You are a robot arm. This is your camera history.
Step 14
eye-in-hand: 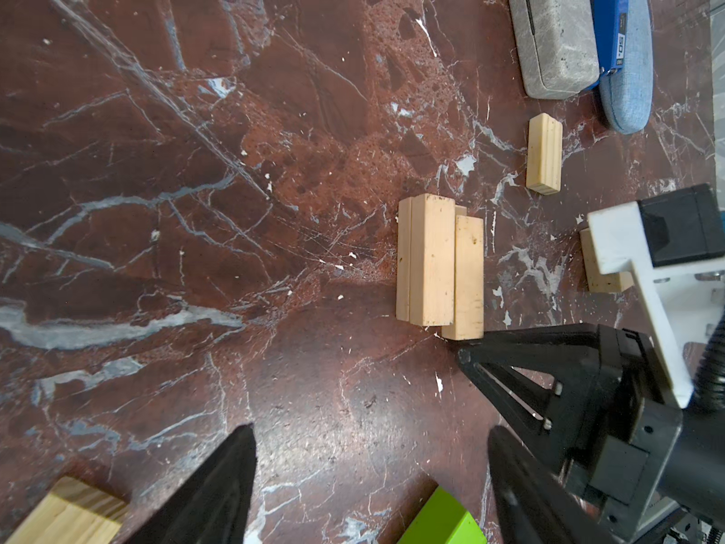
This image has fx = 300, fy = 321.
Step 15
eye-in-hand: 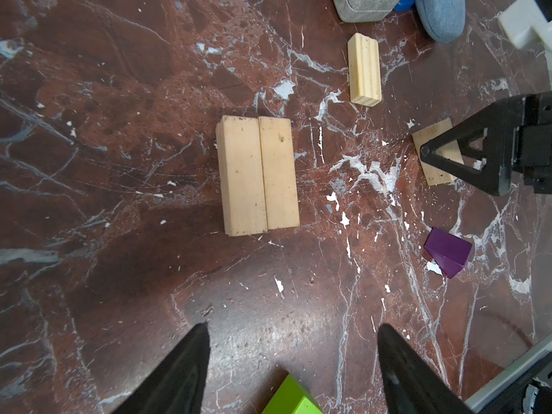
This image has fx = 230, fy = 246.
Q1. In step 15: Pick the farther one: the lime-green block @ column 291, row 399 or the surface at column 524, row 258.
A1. surface at column 524, row 258

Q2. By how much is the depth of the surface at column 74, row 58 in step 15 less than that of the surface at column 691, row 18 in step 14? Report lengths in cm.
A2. 29.3

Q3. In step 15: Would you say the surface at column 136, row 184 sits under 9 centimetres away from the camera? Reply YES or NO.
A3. NO

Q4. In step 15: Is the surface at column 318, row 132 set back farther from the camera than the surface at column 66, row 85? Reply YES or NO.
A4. YES

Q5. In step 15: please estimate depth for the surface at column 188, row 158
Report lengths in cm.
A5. 17.7

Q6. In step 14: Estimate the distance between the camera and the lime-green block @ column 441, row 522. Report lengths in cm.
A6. 19.4

